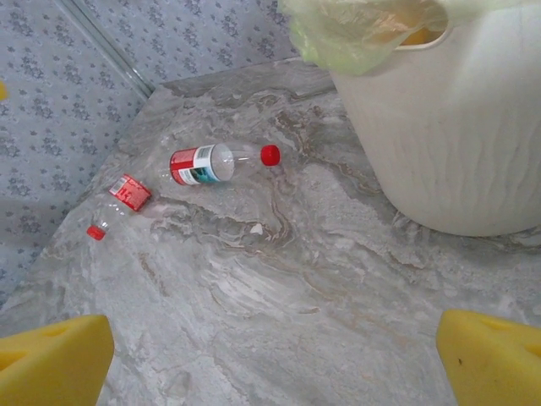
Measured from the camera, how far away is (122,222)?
639mm

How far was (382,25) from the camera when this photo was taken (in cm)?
17.5

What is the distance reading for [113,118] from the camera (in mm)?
892

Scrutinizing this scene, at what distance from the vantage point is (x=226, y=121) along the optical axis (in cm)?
67.4

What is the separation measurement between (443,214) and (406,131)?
0.415 ft

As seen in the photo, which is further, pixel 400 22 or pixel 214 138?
pixel 214 138

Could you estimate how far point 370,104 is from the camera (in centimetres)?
24.5

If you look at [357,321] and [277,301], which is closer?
[357,321]

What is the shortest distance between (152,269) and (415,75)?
0.471 meters

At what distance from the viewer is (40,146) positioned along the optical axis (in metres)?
0.748

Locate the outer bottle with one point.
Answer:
(119, 204)

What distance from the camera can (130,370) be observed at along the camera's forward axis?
17.36 inches

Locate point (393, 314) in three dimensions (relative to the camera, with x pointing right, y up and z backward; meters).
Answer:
(0.125, -0.114, -0.338)

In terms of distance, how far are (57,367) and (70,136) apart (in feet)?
2.879

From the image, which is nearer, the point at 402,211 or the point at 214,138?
the point at 402,211

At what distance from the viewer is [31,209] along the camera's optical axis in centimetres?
74.2

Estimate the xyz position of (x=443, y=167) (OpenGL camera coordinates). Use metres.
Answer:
(0.138, 0.029, -0.264)

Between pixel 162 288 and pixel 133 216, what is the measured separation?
0.198 m
